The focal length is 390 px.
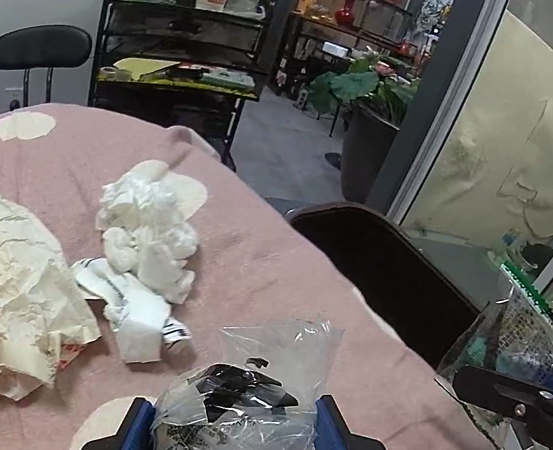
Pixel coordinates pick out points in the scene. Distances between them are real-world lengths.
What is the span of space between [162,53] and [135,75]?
0.490 feet

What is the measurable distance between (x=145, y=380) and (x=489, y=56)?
5.781 ft

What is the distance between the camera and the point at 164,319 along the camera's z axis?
195 millimetres

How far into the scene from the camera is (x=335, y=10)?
400.4 cm

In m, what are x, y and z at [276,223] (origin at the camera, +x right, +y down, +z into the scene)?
(0.000, -0.001, 0.302)

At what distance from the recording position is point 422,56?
3973 millimetres

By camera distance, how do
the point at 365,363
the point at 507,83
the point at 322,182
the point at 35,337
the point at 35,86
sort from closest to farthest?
1. the point at 35,337
2. the point at 365,363
3. the point at 35,86
4. the point at 507,83
5. the point at 322,182

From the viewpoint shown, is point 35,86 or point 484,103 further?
point 484,103

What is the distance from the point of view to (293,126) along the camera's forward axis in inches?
131.58

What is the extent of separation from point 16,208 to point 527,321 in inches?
11.55

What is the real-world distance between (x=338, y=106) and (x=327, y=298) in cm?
206.5

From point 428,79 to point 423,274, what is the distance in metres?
1.373

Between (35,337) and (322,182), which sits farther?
(322,182)

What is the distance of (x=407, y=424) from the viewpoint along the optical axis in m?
0.176

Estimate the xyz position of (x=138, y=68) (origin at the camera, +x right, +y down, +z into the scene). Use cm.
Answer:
(-24.5, -30.6, 66.5)

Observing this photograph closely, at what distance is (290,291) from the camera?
0.786ft

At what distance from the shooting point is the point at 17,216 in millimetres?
203

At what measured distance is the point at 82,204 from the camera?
25.4cm

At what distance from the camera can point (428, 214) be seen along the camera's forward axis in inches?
72.45

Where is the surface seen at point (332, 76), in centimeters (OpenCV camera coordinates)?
(33.0, -85.7, 211.6)

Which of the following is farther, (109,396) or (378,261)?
(378,261)

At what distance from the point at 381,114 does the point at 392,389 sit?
81.84 inches

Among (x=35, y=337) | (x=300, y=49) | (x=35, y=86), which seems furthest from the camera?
(x=300, y=49)
